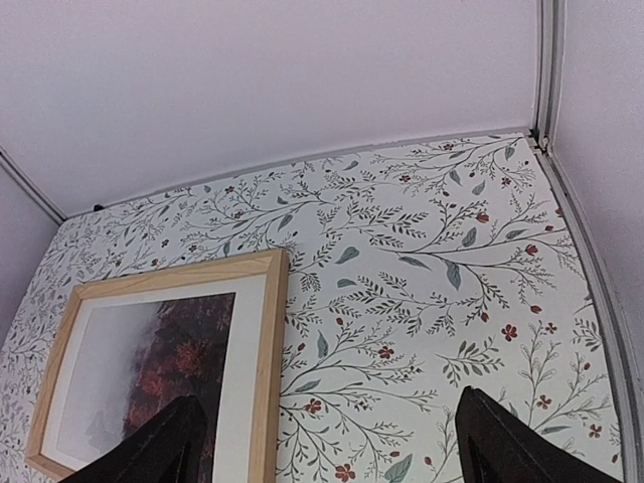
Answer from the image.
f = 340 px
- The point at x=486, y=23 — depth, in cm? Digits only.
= 36.5
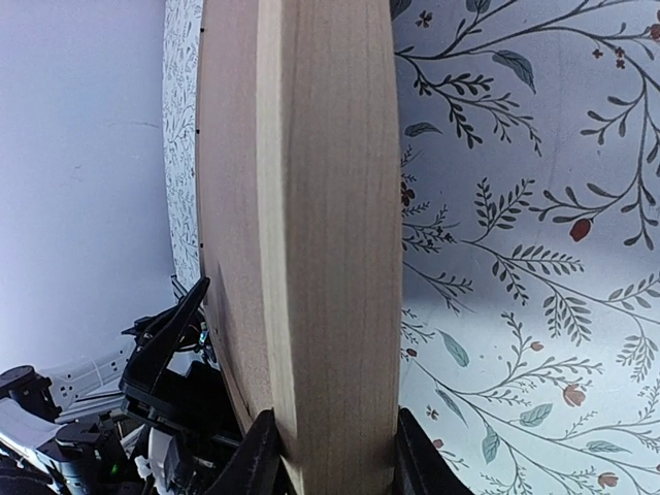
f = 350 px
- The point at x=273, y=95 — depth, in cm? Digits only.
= 6.2
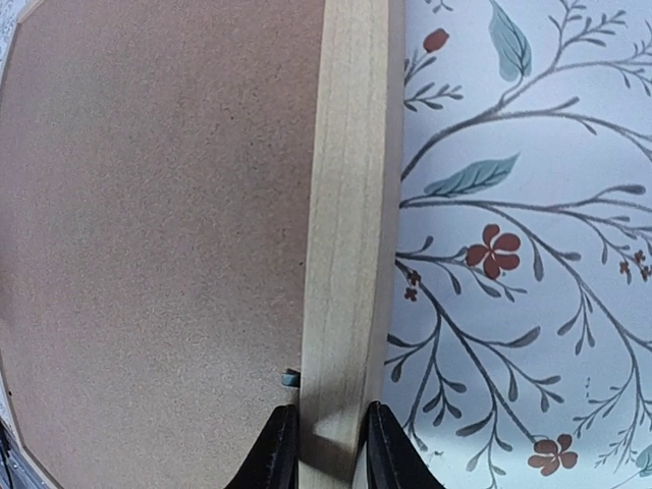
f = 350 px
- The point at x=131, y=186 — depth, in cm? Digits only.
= 12.9
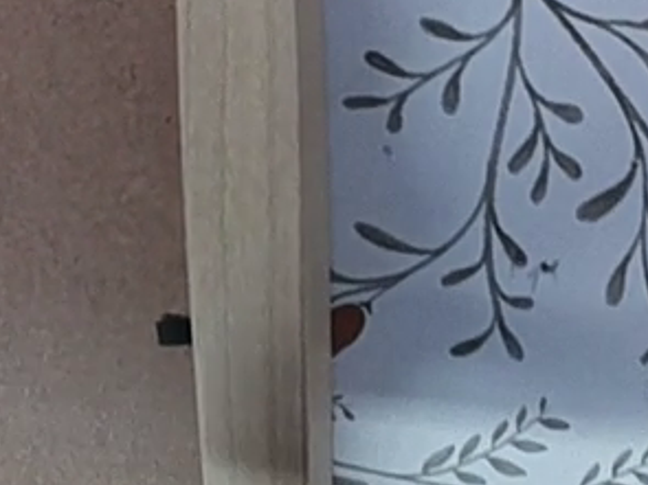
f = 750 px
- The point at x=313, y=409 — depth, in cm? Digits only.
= 12.3
